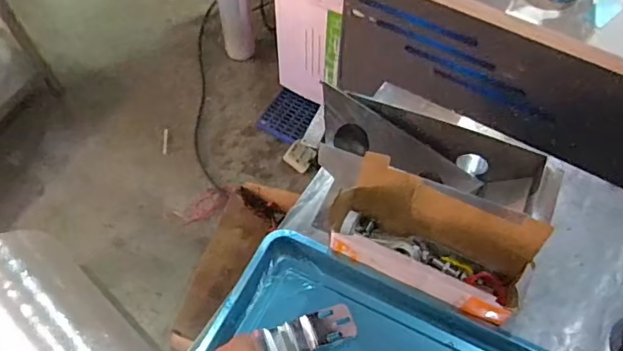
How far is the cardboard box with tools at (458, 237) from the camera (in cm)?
77.1
